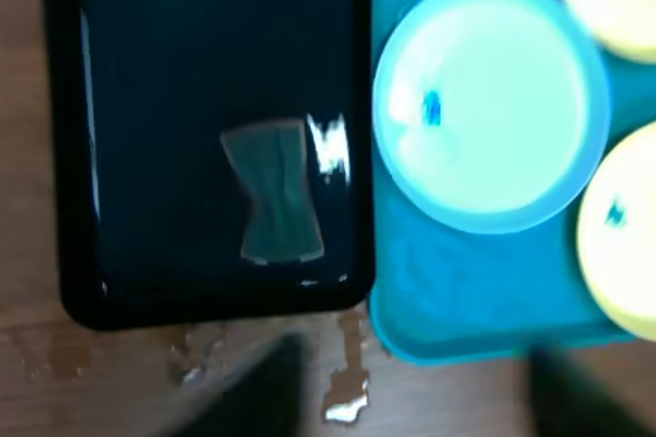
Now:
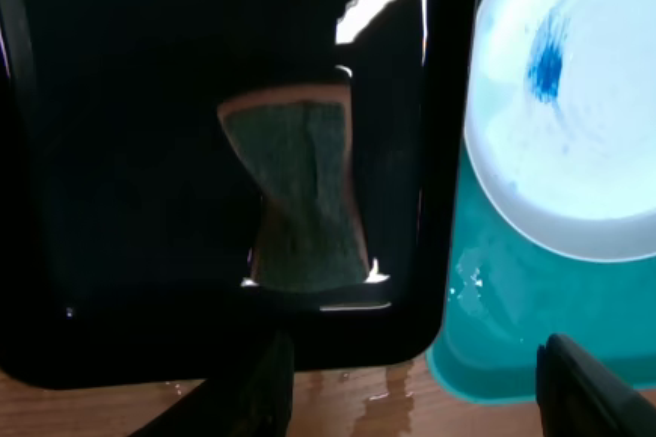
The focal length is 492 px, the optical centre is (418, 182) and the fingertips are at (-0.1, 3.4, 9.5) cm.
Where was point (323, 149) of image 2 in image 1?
[288, 158]
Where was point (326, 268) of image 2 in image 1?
[293, 242]
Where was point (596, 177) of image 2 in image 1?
[479, 178]
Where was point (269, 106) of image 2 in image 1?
[253, 131]
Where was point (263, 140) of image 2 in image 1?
[249, 153]
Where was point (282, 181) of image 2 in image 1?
[262, 180]
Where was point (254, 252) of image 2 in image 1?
[244, 233]
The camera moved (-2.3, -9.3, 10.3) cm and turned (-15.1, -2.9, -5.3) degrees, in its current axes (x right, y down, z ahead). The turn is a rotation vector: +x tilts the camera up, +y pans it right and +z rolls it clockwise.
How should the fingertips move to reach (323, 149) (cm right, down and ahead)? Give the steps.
Same point in image 1: (288, 158)
Lens distortion: small
With the camera's turn undone = (288, 158) rotated by (15.1, 2.9, 5.3) degrees = (317, 13)
Parallax in y = 13 − 149 = -136 px
Pixels from centre = 13 − 182 = -169 px
Depth = (focal length × move down − pixels from centre × move ahead) ÷ parallax = (492 × (-9.3) − (-169) × 10.3) ÷ (-136) = (-4575.6 − (-1740.7)) ÷ (-136) = -2834.9 ÷ (-136) = 20.8 cm
Right of the camera = (x − centre x) × depth ÷ focal length = (323 − 418) × 20.8 ÷ 492 = -4.0 cm
Down from the camera = (y − centre y) × depth ÷ focal length = (149 − 182) × 20.8 ÷ 492 = -1.4 cm
Offset = (right, down, depth) − fingertips = (-4.0, -1.4, 20.8) − (-0.1, 3.4, 9.5) = (-3.9, -4.8, 11.3) cm
Between the fingers? no
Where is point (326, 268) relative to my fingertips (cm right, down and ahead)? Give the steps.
Same point in image 1: (293, 242)
Lens distortion: small
With the camera's turn undone = (293, 242) rotated by (15.1, 2.9, 5.3) degrees = (320, 101)
Parallax in y = 101 − 268 = -167 px
Pixels from centre = 101 − 182 = -81 px
Depth = (focal length × move down − pixels from centre × move ahead) ÷ parallax = (492 × (-9.3) − (-81) × 10.3) ÷ (-167) = (-4575.6 − (-834.3)) ÷ (-167) = -3741.3 ÷ (-167) = 22.4 cm
Right of the camera = (x − centre x) × depth ÷ focal length = (326 − 418) × 22.4 ÷ 492 = -4.2 cm
Down from the camera = (y − centre y) × depth ÷ focal length = (268 − 182) × 22.4 ÷ 492 = 3.9 cm
Offset = (right, down, depth) − fingertips = (-4.2, 3.9, 22.4) − (-0.1, 3.4, 9.5) = (-4.1, 0.5, 12.9) cm
Between the fingers? no
